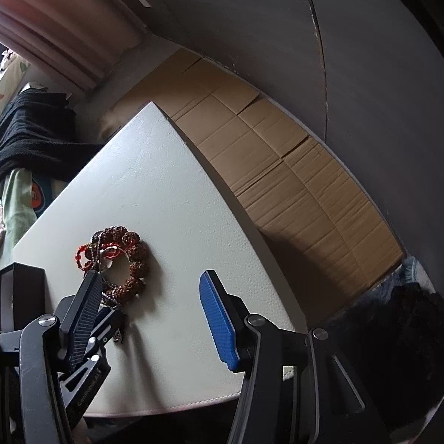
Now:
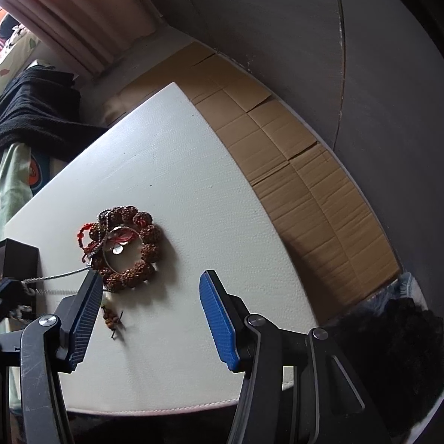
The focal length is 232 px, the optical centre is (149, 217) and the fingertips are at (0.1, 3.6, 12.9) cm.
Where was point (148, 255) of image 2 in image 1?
[135, 272]
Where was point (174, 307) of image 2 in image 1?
[162, 316]
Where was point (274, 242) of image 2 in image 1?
[246, 249]
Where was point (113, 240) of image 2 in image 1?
[106, 259]
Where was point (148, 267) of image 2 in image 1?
[136, 282]
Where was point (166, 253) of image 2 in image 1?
[153, 268]
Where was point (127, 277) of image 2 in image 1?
[120, 292]
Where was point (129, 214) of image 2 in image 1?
[119, 234]
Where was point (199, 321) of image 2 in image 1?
[188, 327]
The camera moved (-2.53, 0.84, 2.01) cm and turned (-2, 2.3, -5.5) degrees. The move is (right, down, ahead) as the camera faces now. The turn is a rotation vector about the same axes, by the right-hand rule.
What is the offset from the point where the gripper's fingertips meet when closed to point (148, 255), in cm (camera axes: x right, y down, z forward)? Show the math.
Same point in image 1: (135, 272)
Lens distortion: small
Without the rotation = (135, 272) rotated by (2, -2.3, 5.5) degrees = (121, 262)
Shift in x = 121 - 148 = -27 px
Pixels from centre = 121 - 149 = -28 px
Depth = (focal length × move right - pixels from centre × move ahead) / shift = (232 × (-2.53) - (-28) × 2.01) / (-27) = (-586.96 - (-56.28)) / (-27) = -530.68 / (-27) = 19.7 cm
Right of the camera = (x - centre x) × depth / focal length = (148 - 149) × 19.7 / 232 = -0.1 cm
Down from the camera = (y - centre y) × depth / focal length = (255 - 217) × 19.7 / 232 = 3.2 cm
From the fingertips = (right, down, depth) - fingertips = (-0.1, 3.2, 19.7) - (0.1, 3.6, 12.9) = (-0.2, -0.4, 6.8) cm
Would closing now pinch that exact spot? no
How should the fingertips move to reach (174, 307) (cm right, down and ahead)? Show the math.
Same point in image 1: (162, 316)
Lens distortion: small
Without the rotation = (162, 316) rotated by (2, -2.3, 5.5) degrees = (144, 307)
Shift in x = 144 - 174 = -30 px
Pixels from centre = 144 - 149 = -5 px
Depth = (focal length × move right - pixels from centre × move ahead) / shift = (232 × (-2.53) - (-5) × 2.01) / (-30) = (-586.96 - (-10.05)) / (-30) = -576.91 / (-30) = 19.2 cm
Right of the camera ≈ 2.2 cm
Down from the camera ≈ 7.9 cm
From the fingertips = (right, down, depth) - fingertips = (2.2, 7.9, 19.2) - (0.1, 3.6, 12.9) = (2.1, 4.3, 6.3) cm
Would closing now pinch that exact spot? no
